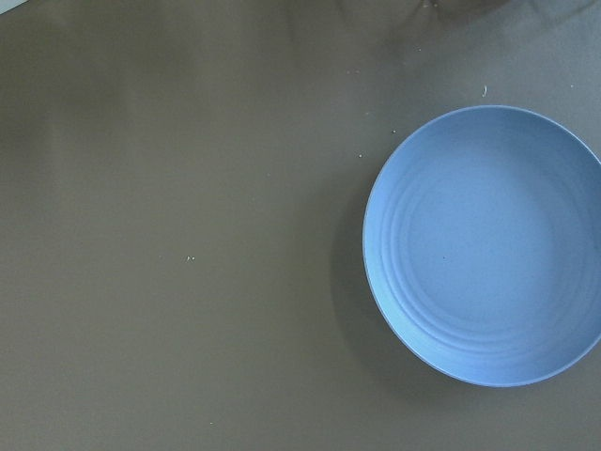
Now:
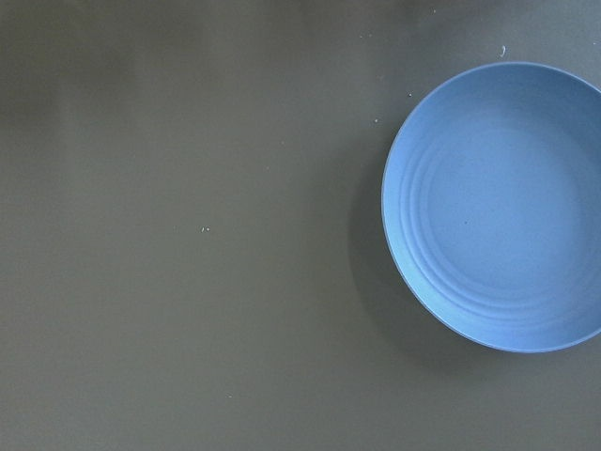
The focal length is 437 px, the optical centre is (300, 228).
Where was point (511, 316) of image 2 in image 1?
[484, 349]
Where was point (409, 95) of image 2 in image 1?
[393, 131]
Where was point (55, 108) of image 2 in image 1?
[44, 134]
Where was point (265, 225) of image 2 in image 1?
[249, 255]
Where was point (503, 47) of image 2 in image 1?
[485, 87]
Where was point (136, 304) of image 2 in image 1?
[119, 331]
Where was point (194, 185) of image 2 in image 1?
[181, 214]
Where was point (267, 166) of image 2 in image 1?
[252, 197]
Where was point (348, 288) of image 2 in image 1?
[329, 319]
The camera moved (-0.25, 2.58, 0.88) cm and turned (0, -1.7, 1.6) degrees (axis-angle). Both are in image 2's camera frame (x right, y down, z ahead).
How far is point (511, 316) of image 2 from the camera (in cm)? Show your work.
Same point in image 1: (484, 349)
Lens distortion: small
Without the rotation = (484, 349) rotated by (0, 1.7, -1.6) degrees = (503, 345)
Parallax in y = 345 − 316 = 29 px
Pixels from centre = 345 − 228 = 117 px
Depth = (focal length × move down − pixels from centre × move ahead) ÷ parallax = (437 × 2.58 − 117 × 0.88) ÷ 29 = (1127.46 − 102.96) ÷ 29 = 1024.5 ÷ 29 = 35.3 cm
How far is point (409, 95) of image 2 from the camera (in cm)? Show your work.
Same point in image 1: (393, 131)
Lens distortion: small
Without the rotation = (393, 131) rotated by (0, 1.7, -1.6) degrees = (404, 128)
Parallax in y = 128 − 95 = 33 px
Pixels from centre = 128 − 228 = -100 px
Depth = (focal length × move down − pixels from centre × move ahead) ÷ parallax = (437 × 2.58 − (-100) × 0.88) ÷ 33 = (1127.46 − (-88)) ÷ 33 = 1215.46 ÷ 33 = 36.8 cm
